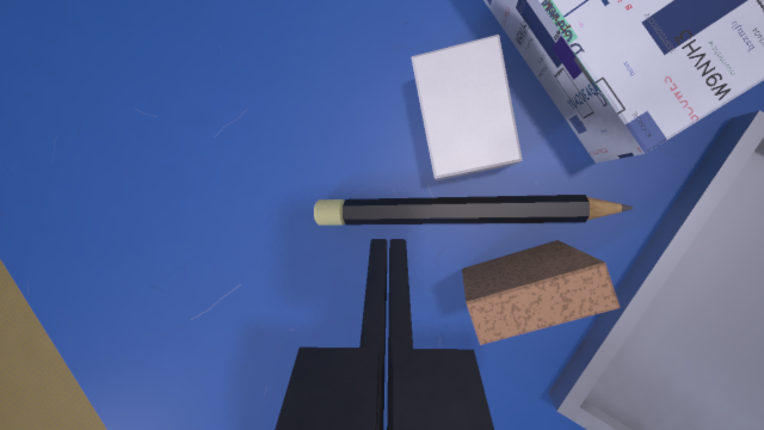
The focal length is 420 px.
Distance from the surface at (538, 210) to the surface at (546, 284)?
49 mm

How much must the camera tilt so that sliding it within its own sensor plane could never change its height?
10 degrees

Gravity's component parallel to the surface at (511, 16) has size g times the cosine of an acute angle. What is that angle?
0 degrees

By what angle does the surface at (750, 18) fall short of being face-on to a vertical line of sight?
0 degrees

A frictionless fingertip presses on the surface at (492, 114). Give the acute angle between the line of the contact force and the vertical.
0 degrees

